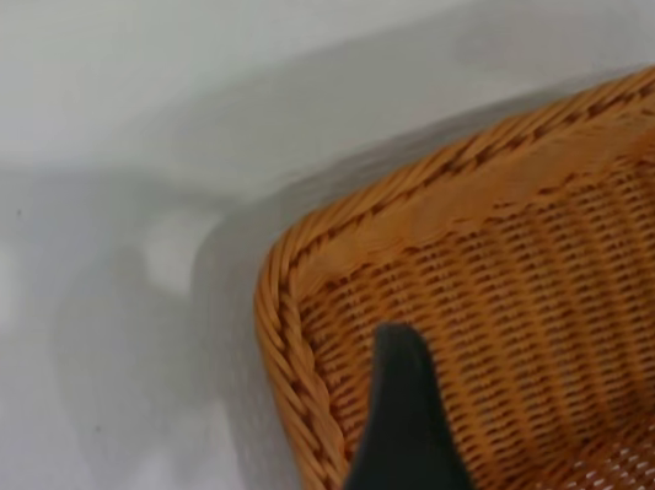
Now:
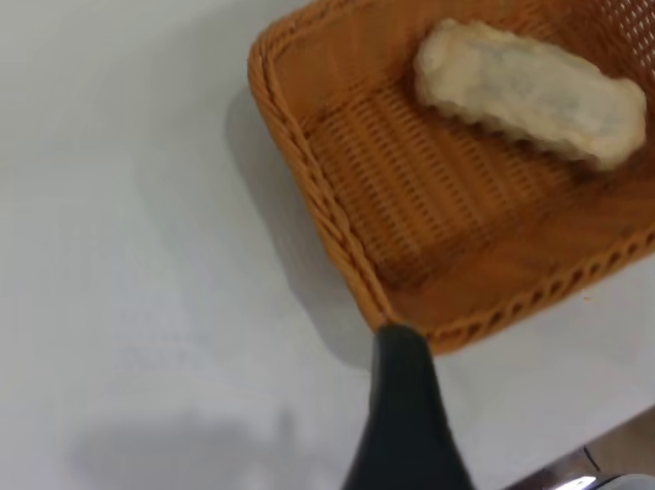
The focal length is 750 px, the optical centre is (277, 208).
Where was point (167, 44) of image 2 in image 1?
[128, 144]
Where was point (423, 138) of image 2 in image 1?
[455, 330]
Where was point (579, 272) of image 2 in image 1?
out of view
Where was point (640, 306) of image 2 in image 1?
out of view
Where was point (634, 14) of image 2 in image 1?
out of view
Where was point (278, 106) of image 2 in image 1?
[293, 370]
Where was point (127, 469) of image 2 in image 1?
out of view
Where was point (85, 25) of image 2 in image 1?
[7, 99]
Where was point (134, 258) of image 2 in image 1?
[40, 469]
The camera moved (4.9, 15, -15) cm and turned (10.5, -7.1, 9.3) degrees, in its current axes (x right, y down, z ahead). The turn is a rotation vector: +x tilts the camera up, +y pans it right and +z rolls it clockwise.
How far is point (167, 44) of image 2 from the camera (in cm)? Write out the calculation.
Same point in image 1: (128, 144)
Lens distortion: small
Corrected for the turn = (128, 144) rotated by (-10.5, 7.1, -9.3) degrees = (225, 298)
Disparity in y = 298 - 44 = 254 px
Pixels from centre = 298 - 208 = 90 px
Depth = (focal length * move down - pixels from centre * move ahead) / disparity = (750 * 15 - 90 * (-15)) / 254 = (11250 - (-1350)) / 254 = 12600 / 254 = 49.6 cm
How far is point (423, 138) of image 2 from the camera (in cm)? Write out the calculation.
Same point in image 1: (455, 330)
Lens distortion: small
Corrected for the turn = (455, 330) rotated by (-10.5, 7.1, -9.3) degrees = (598, 443)
Disparity in y = 443 - 138 = 305 px
Pixels from centre = 443 - 208 = 235 px
Depth = (focal length * move down - pixels from centre * move ahead) / disparity = (750 * 15 - 235 * (-15)) / 305 = (11250 - (-3525)) / 305 = 14775 / 305 = 48.4 cm
